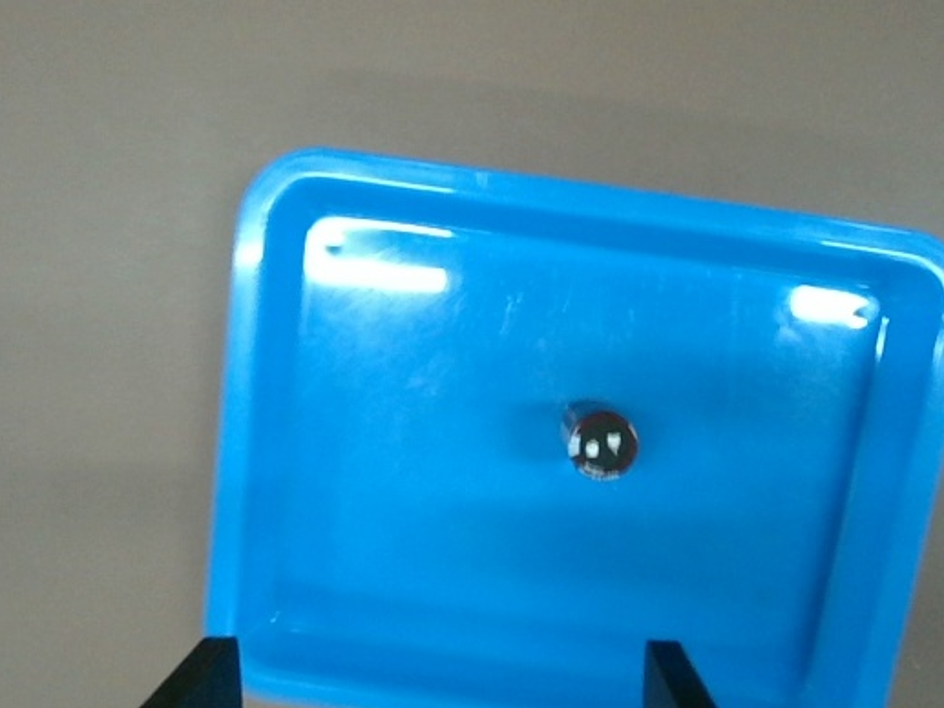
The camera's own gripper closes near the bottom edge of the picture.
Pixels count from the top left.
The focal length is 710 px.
Operator: Does reaching the blue tray at (x=420, y=562) mean moving the hand left or right?
Robot: left
Operator: Looking at this photo, what's the depth of the blue tray at (x=420, y=562)? [meters] Digits only.
Robot: 0.367
